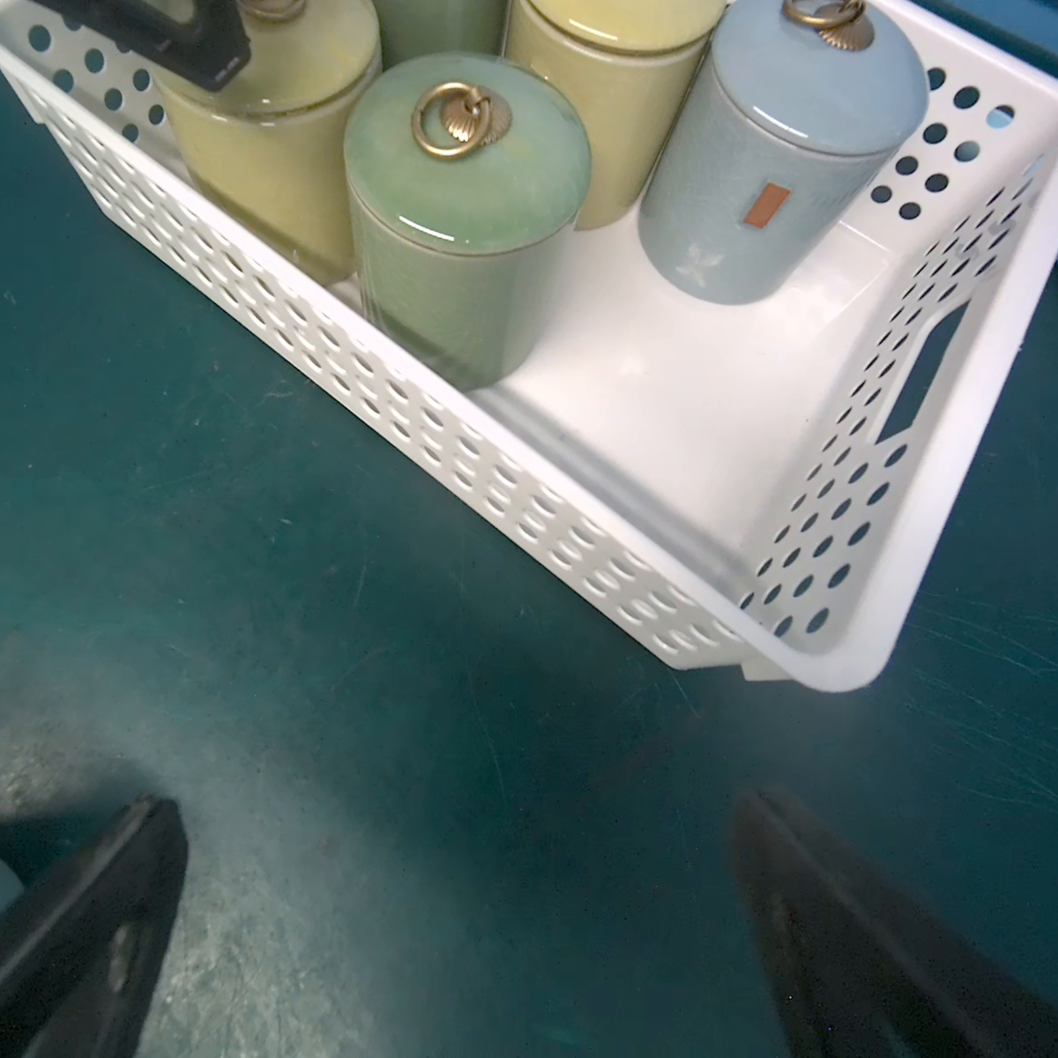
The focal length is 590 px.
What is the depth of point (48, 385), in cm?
24.7
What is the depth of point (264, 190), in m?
0.218
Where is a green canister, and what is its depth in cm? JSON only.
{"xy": [467, 141], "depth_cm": 18.1}
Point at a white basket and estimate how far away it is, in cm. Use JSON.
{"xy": [685, 457], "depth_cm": 26.4}
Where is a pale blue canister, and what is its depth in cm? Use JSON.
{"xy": [808, 97], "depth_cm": 21.0}
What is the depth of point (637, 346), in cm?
28.1
